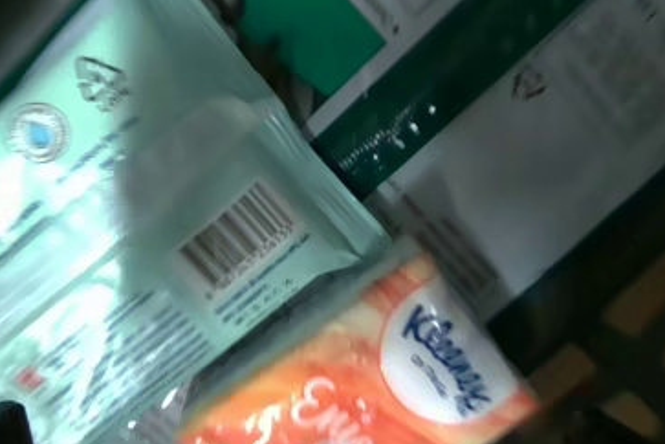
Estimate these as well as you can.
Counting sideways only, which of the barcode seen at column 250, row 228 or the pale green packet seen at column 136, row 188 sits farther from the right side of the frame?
The pale green packet
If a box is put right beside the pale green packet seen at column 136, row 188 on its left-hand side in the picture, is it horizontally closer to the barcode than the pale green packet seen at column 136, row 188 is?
No
